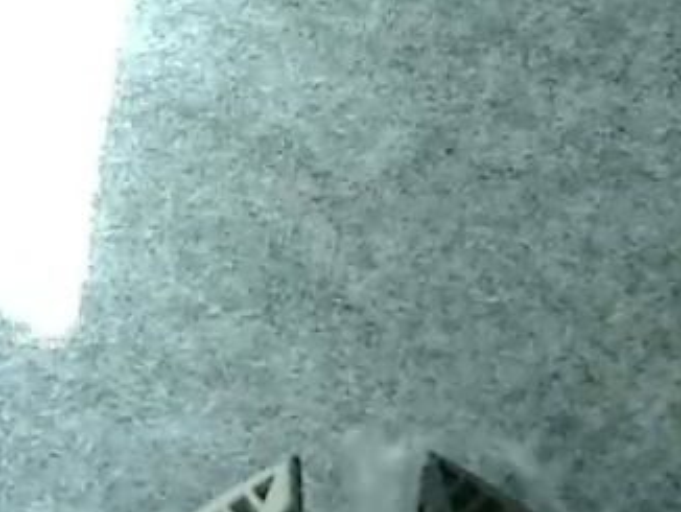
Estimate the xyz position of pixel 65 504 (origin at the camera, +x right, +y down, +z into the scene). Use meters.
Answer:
(-0.055, 0.049, 0.187)

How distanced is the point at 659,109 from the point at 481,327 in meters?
0.068

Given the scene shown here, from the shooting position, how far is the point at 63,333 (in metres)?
0.203

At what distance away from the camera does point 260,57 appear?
0.758 ft

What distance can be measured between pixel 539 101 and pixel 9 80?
12.5 centimetres

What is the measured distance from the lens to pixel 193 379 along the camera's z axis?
19.7 centimetres

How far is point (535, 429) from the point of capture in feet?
0.614

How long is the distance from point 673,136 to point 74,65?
0.463 ft

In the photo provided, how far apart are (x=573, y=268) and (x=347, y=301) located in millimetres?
49

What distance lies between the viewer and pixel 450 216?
0.209 metres

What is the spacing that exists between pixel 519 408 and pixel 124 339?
8.4 cm

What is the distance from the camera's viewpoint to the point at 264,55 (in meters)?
0.231

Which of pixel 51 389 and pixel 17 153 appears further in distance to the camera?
pixel 17 153

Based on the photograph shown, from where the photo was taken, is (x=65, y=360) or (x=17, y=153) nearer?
(x=65, y=360)

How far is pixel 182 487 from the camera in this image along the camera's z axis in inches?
7.36

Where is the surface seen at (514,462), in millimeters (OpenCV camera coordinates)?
(35, 41, 185)

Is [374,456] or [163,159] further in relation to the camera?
[163,159]

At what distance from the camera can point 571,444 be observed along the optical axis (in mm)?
185

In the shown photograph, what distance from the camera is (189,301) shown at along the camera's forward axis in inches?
8.06

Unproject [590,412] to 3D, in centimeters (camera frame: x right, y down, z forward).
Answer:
(5.1, 3.2, 18.8)

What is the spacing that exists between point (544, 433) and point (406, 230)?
54 mm
